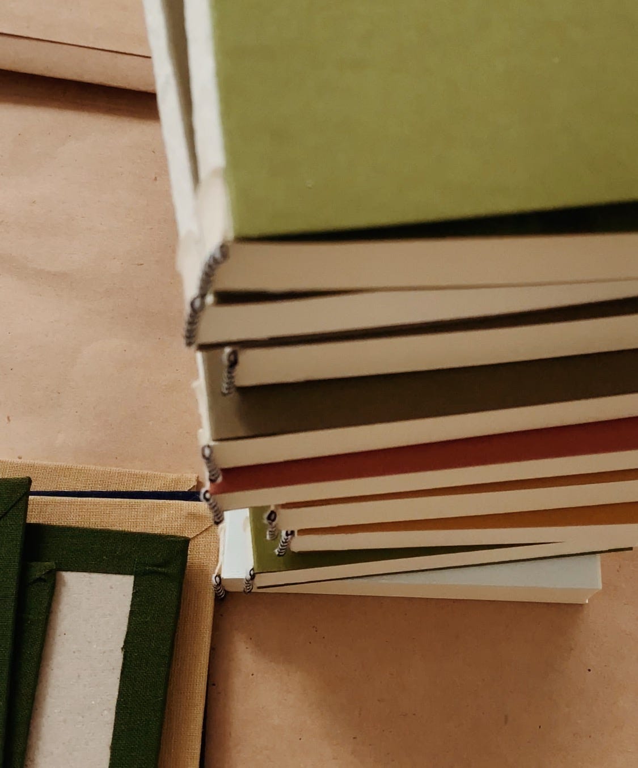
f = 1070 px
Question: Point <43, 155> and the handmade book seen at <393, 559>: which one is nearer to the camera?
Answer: The handmade book seen at <393, 559>.

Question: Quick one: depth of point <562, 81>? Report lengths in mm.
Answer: ~260 mm.

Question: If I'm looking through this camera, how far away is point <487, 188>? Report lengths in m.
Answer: ~0.249 m.

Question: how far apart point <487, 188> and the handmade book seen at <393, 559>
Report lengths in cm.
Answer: ~20.0 cm.

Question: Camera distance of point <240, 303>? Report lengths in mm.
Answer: ~261 mm.

